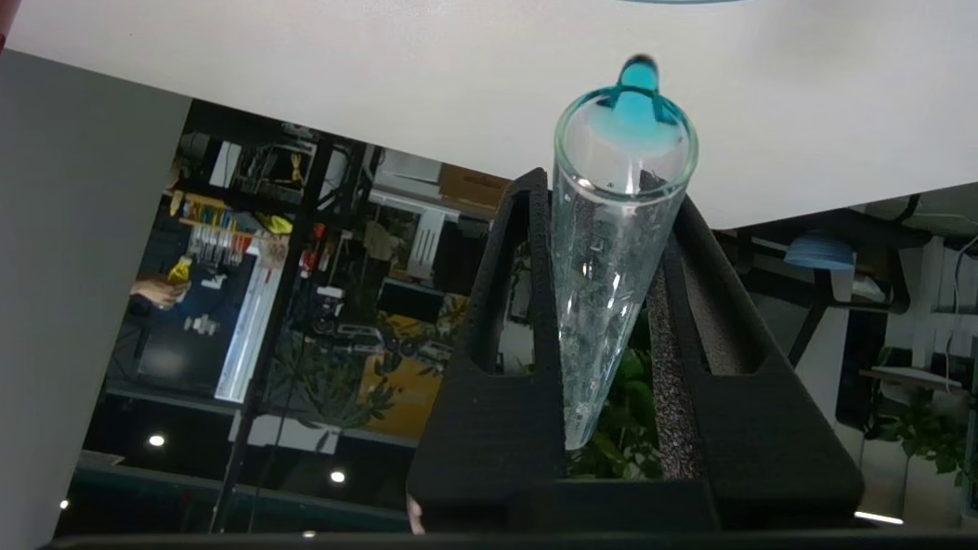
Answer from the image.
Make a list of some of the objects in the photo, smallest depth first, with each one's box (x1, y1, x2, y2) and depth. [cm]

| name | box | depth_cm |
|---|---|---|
| blue lampshade | [785, 231, 854, 270] | 196.2 |
| cardboard box | [439, 164, 509, 212] | 247.6 |
| green potted plant | [271, 334, 399, 452] | 324.2 |

